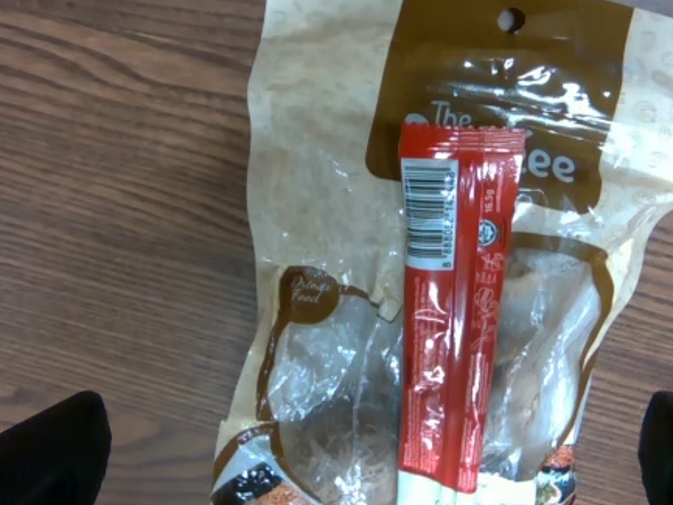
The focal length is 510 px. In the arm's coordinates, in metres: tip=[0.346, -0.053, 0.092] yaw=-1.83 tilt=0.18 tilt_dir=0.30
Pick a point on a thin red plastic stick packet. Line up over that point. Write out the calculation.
Thin red plastic stick packet: at (462, 162)
Spot straight below the gripper: (384, 281)
Error right in the picture ~ 0.022 m
Error up in the picture ~ 0.040 m
Picture right, in the arm's axes = (cos(yaw), sin(yaw)) = (cos(-1.83), sin(-1.83)) = (-0.256, -0.967)
Picture up, in the arm's axes = (-sin(yaw), cos(yaw)) = (0.967, -0.256)
Move = error right * picture right + error up * picture up = 0.022 * (-0.256, -0.967) + 0.040 * (0.967, -0.256) = (0.033, -0.032) m
Goal = tip + move = (0.346, -0.053) + (0.033, -0.032) = (0.379, -0.085) m
Length of the move = sqrt(0.033**2 + (-0.032)**2) = 0.046 m
Lined up already (within 0.02 m)? 0.046 >= 0.02, so no
